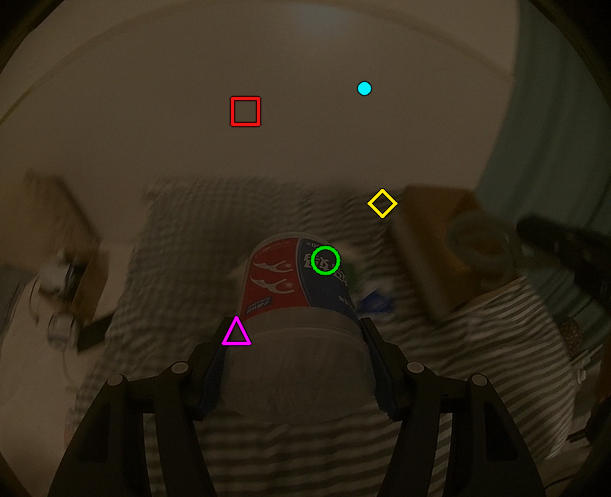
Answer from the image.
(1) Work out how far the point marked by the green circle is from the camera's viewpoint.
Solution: It's roughly 0.113 meters from the lens.
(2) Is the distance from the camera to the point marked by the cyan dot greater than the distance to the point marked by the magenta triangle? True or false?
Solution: True
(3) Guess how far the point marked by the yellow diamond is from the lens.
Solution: Looks like 0.469 meters.
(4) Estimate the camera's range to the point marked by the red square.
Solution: 0.389 meters from the camera.
